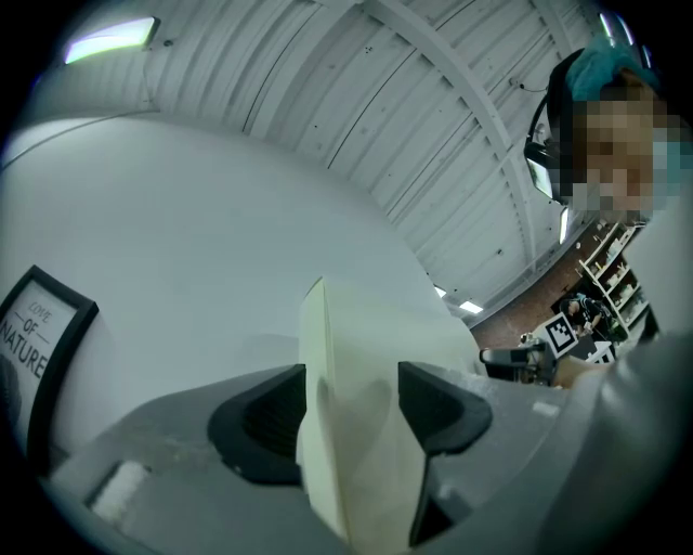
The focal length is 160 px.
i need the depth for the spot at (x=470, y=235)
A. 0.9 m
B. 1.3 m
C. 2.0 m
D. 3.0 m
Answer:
C
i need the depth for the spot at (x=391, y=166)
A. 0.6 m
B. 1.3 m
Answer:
B
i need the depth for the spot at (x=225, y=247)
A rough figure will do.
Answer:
0.2 m
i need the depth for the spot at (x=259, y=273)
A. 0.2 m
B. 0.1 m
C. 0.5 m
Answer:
A
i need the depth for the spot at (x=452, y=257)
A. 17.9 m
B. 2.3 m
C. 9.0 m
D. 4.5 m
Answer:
B
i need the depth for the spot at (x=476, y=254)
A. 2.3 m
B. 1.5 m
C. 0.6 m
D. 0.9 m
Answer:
A
